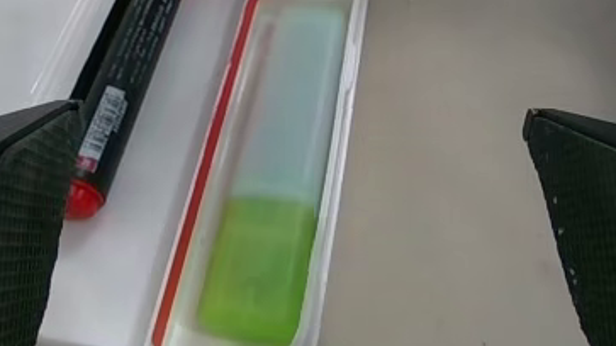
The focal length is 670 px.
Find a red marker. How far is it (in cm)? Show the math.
Position in the image: (126, 73)
Edge pixels: (104, 63), (150, 80)
Size in the image = sqrt((150 - 104)^2 + (80 - 63)^2) = 49 px
True size: about 1.6 cm
Depth = focal length * true size / size in the image = 670 * 1.6 / 49 = 21.9 cm
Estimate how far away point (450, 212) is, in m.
0.192
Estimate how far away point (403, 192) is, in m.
0.199
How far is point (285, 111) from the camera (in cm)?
21.4
